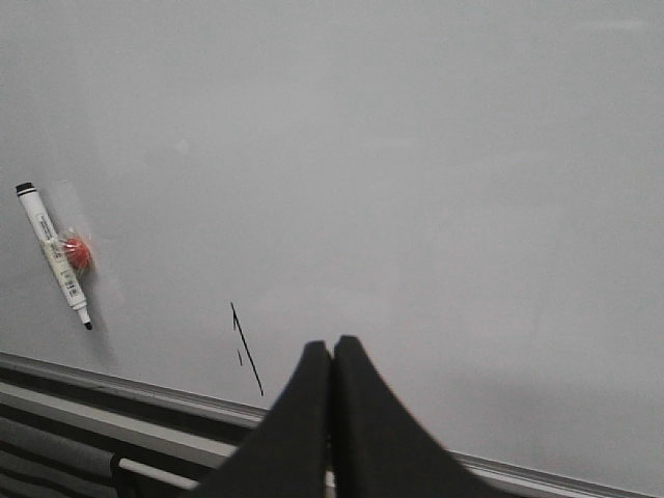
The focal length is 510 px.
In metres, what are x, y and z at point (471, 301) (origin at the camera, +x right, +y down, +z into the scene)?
(0.082, 0.038, 0.307)

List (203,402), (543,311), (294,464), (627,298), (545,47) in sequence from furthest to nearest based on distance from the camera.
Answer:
(203,402) → (543,311) → (627,298) → (545,47) → (294,464)

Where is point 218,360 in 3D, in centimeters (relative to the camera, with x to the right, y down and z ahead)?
(-9.8, 10.1, 42.2)

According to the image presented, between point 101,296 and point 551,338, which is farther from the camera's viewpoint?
point 101,296

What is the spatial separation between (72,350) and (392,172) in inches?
15.65

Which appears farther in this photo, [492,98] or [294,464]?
[492,98]

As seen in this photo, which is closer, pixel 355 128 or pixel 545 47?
pixel 545 47

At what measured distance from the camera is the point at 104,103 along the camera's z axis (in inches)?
15.33

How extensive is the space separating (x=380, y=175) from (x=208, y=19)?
150 mm

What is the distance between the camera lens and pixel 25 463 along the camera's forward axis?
2.091ft

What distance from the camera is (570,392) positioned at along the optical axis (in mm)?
298

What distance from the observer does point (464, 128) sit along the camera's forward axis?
0.28 m

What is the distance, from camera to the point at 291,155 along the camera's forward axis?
12.99 inches

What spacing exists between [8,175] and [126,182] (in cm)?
15.5

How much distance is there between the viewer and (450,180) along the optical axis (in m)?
0.29

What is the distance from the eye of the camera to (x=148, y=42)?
13.89 inches

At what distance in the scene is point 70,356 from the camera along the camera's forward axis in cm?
52.1

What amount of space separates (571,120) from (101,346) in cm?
44.6

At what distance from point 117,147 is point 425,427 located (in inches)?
12.22

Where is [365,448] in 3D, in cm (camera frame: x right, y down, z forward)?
(0.4, 2.9, 7.1)

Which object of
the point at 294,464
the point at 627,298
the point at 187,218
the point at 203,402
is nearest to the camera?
the point at 294,464

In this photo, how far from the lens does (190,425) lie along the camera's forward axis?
478 mm

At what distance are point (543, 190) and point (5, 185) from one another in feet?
1.55
